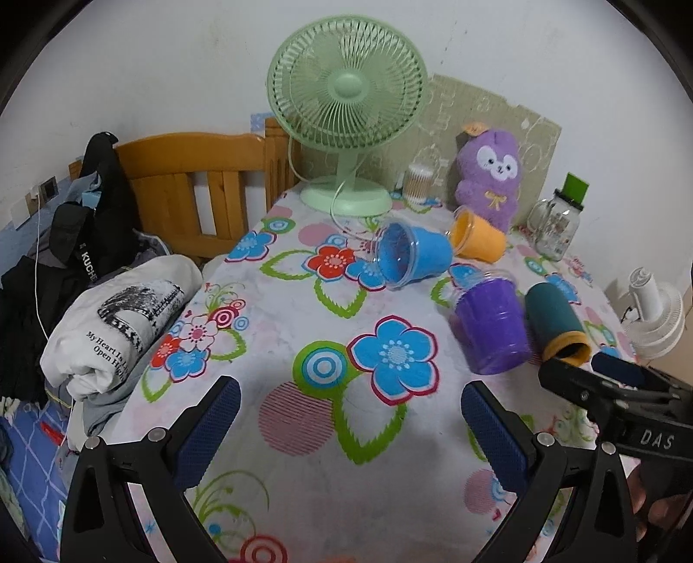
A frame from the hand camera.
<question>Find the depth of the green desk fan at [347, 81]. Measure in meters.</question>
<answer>0.246 m</answer>
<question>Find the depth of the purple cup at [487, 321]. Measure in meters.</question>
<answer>0.214 m</answer>
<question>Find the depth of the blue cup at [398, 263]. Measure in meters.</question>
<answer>0.313 m</answer>
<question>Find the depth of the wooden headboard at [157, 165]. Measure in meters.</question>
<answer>0.509 m</answer>
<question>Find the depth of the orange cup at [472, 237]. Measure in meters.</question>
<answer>0.338 m</answer>
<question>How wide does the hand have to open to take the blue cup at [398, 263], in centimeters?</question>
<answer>6.6 cm</answer>
